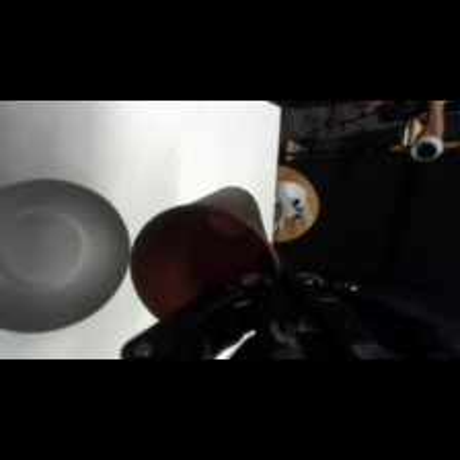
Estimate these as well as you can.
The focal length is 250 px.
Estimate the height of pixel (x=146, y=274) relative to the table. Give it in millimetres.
Roughly 242 mm
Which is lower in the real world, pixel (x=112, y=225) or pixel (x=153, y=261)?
Pixel (x=112, y=225)
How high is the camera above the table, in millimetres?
Roughly 388 mm
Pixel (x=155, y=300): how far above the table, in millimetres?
Roughly 247 mm
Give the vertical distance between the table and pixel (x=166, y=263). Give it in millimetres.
Roughly 230 mm
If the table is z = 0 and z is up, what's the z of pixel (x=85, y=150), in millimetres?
Roughly 0 mm
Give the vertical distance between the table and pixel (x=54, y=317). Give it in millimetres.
Roughly 44 mm
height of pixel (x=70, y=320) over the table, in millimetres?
Roughly 56 mm
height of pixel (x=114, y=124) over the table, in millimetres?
Roughly 0 mm
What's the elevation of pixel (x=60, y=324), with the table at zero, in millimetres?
Roughly 56 mm
